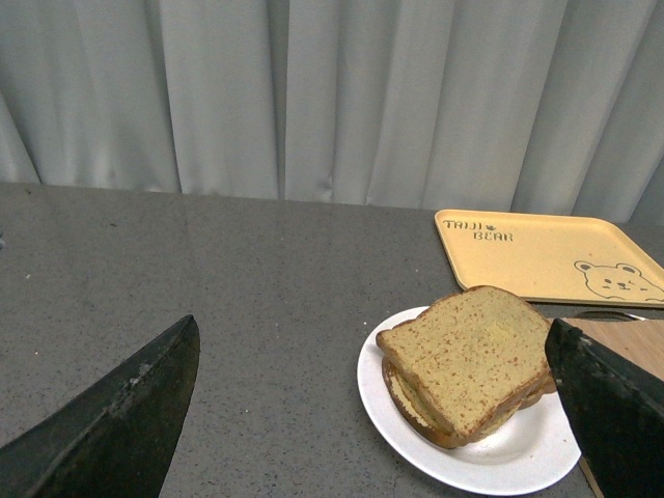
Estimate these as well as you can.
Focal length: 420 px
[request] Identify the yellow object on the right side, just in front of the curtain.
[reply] It is a yellow tray with a bear face drawn on it and the words "TAIJI BEAR".
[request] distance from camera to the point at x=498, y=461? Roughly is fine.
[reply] Maybe 13 in.
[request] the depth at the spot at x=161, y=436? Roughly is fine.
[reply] It's roughly 3 in from the lens.
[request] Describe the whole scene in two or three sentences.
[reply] A sandwich made with brown bread sits on a white plate on a dark grey speckled surface, with a yellow tray decorated with a bear and a wooden board nearby. Pale grey curtains hang in the background. Two dark gripper fingers reach in from the lower left and lower right.
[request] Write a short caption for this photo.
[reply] Sandwich on a white plate between gripper fingers
